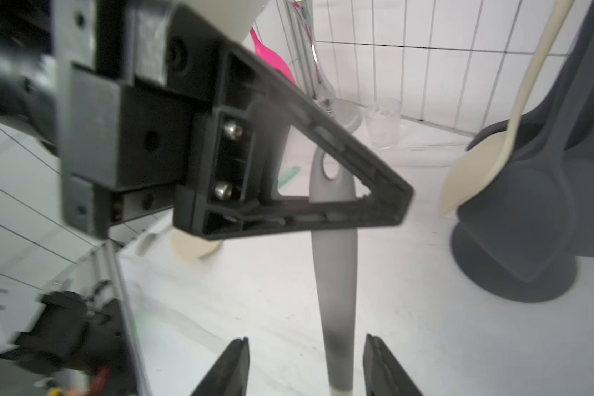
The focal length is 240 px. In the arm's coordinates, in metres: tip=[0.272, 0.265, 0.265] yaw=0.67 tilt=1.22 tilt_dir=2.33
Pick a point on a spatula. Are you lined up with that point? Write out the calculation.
Spatula: at (333, 267)
Going straight down, the gripper lands at: (321, 372)
Gap right in the image ≈ 0.014 m
Gap up in the image ≈ 0.029 m
Image right, in the arm's axes = (cos(yaw), sin(yaw)) = (cos(0.67), sin(0.67)) = (0.784, 0.621)
Image up, in the arm's axes = (-sin(yaw), cos(yaw)) = (-0.621, 0.784)
Move = gap right * image right + gap up * image up = 0.014 * (0.784, 0.621) + 0.029 * (-0.621, 0.784) = (-0.007, 0.031) m
New position = tip + move = (0.272, 0.265) + (-0.007, 0.031) = (0.265, 0.296) m
Distance to move = sqrt((-0.007)^2 + 0.031^2) = 0.032 m
Lined up (within 0.02 m)? 0.032 >= 0.02, so no
